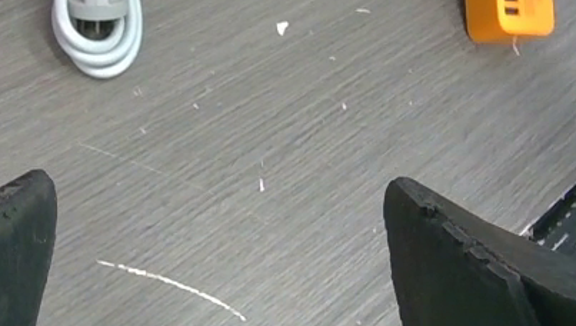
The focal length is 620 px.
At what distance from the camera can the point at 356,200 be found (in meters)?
0.366

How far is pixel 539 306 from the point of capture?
80 mm

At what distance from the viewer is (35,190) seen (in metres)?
0.129

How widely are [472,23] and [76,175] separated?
290 mm

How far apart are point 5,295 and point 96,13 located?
0.219 meters

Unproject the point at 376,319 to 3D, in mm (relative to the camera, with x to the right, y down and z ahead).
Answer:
(47, 84, 347)

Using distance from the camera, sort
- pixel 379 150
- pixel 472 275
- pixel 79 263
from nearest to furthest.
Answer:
pixel 472 275 < pixel 79 263 < pixel 379 150

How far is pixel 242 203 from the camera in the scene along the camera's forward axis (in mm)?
338

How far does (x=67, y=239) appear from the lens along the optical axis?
0.971ft

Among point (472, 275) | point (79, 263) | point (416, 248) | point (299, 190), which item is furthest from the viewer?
point (299, 190)

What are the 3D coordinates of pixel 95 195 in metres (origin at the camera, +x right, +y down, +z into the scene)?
(-0.098, 0.016, 0.308)

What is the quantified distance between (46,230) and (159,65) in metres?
0.219

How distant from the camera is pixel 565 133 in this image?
449mm

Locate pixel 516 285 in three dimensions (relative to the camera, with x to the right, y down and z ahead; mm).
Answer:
(30, 16, 86)

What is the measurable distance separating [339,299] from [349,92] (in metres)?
0.127

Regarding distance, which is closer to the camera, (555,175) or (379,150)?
(379,150)

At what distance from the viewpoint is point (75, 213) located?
0.989 feet

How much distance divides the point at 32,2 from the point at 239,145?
0.463 ft

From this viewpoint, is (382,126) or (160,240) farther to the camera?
(382,126)

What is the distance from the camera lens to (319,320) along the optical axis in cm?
33.4

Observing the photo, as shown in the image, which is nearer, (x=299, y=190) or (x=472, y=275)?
(x=472, y=275)

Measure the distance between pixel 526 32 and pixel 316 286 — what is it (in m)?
0.228

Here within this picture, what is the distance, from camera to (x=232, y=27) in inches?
14.63
